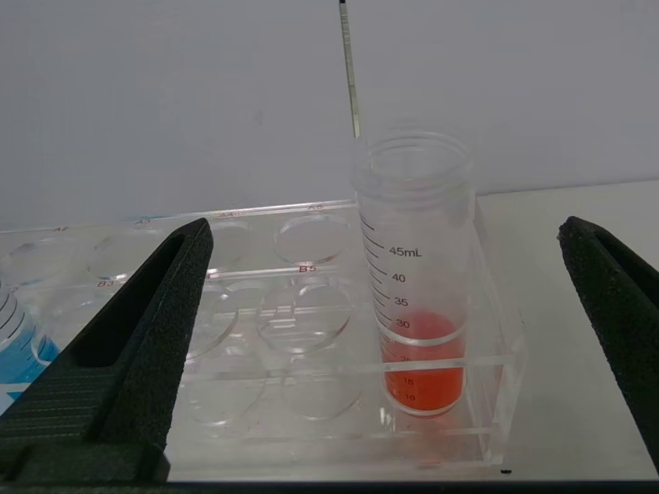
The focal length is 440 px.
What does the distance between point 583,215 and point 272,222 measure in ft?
0.672

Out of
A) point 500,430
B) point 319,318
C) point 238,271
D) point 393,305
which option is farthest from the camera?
point 238,271

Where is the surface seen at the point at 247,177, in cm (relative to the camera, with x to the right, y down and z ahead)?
(-5.5, -4.7, 30.1)

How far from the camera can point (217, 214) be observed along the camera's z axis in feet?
1.047

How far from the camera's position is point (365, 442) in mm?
184

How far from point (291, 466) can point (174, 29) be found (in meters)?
0.226

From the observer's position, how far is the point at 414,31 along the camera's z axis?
0.773 ft

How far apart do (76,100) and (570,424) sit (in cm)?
31.4

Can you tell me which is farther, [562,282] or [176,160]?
[176,160]

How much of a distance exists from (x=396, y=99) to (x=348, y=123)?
1.27 inches

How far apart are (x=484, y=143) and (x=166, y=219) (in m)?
0.229

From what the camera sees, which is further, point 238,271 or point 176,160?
point 176,160

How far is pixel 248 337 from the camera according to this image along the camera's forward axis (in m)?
0.222

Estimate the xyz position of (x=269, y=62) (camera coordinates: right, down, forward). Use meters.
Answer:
(-0.033, -0.104, 0.250)

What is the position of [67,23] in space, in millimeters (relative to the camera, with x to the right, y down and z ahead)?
(-140, -120, 242)

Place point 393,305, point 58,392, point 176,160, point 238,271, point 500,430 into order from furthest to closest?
point 176,160 → point 238,271 → point 500,430 → point 393,305 → point 58,392

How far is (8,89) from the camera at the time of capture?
269 mm

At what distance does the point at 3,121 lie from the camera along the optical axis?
0.931 feet

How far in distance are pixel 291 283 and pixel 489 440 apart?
0.406ft

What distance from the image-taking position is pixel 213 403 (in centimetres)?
20.5

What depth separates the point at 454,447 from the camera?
178 millimetres

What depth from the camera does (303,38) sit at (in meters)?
0.240

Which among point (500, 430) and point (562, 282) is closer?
point (500, 430)
